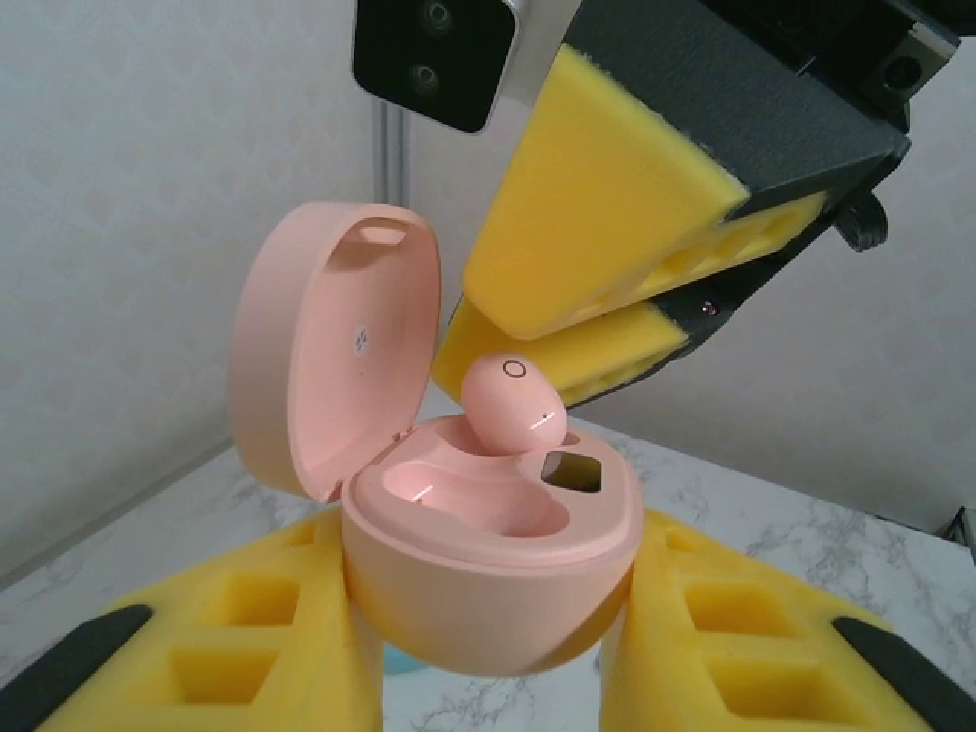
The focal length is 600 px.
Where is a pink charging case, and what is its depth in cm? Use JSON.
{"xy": [490, 571], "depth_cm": 6.1}
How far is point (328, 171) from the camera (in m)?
0.688
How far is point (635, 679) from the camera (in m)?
0.063
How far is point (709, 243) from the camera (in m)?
0.090
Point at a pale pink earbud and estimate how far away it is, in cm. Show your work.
Pixel: (513, 400)
Edges: (461, 404), (561, 404)
Apparent size = 561 − 461 = 100 px
True size ≈ 1.6 cm
Depth = focal length × true size / apparent size = 600 × 1.6 / 100 = 9.6 cm
